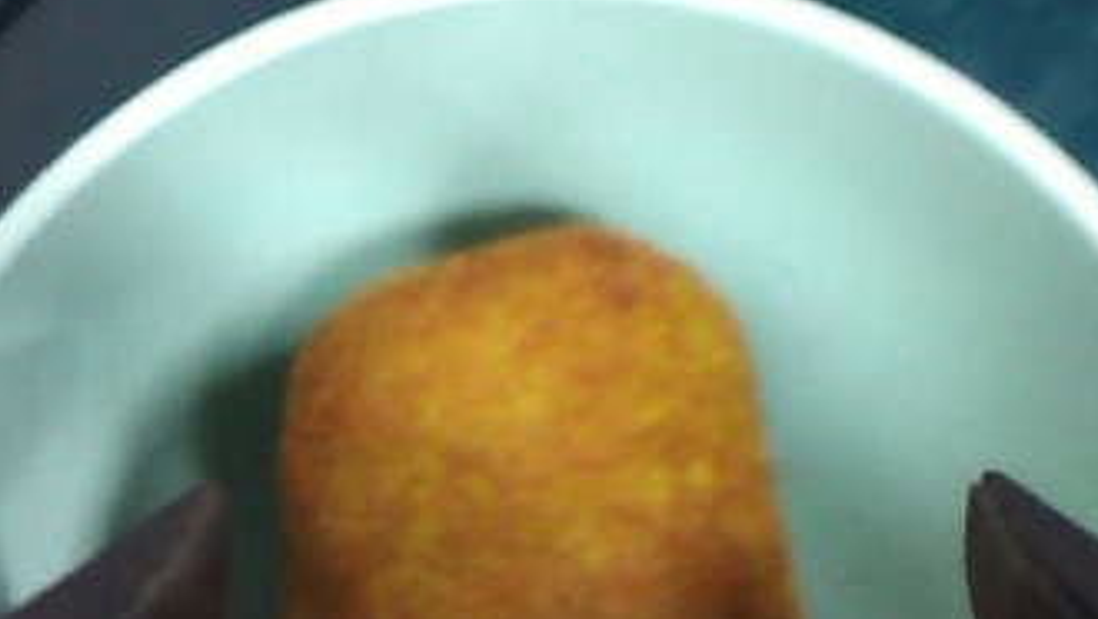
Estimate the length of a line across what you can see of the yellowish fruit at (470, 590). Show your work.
Physical span: about 5.0 cm
Edges: (284, 590), (796, 590)
Span in the image = 796 - 284 = 512 px
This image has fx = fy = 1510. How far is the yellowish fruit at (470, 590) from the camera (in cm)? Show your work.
Distance = focal length * physical span / span in the image = 1510 * 5.0 / 512 = 14.7 cm
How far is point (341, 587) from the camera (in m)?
0.14
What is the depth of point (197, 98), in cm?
13.6
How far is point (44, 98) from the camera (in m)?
0.19
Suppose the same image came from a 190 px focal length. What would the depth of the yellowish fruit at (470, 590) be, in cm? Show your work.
Distance = focal length * physical span / span in the image = 190 * 5.0 / 512 = 1.9 cm
